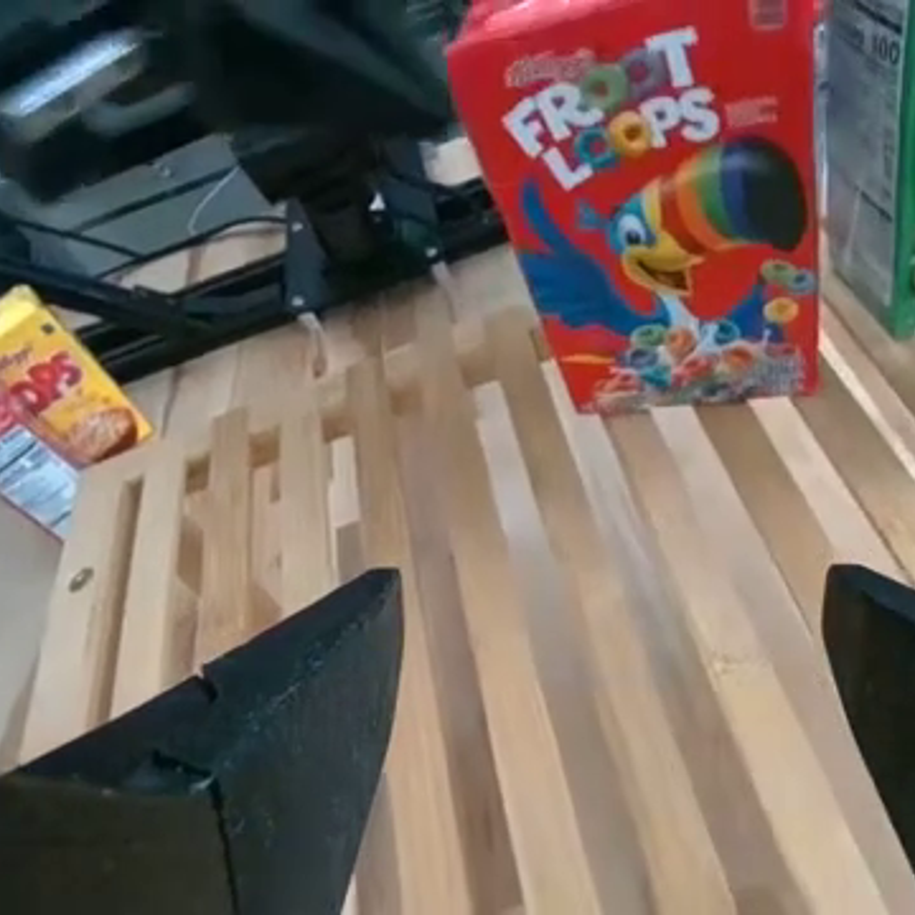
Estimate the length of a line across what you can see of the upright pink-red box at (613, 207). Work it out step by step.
Physical size ~ 7.6 cm
Edge pixels: (499, 207), (817, 207)
Size in pixels = 817 - 499 = 318 px
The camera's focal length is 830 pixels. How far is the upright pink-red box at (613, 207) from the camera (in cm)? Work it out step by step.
Depth = focal length * physical size / size in pixels = 830 * 7.6 / 318 = 19.8 cm
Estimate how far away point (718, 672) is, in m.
0.197
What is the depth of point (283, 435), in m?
0.295
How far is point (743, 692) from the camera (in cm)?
19.2
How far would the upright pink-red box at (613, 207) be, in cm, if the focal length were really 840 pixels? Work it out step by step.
Depth = focal length * physical size / size in pixels = 840 * 7.6 / 318 = 20.1 cm
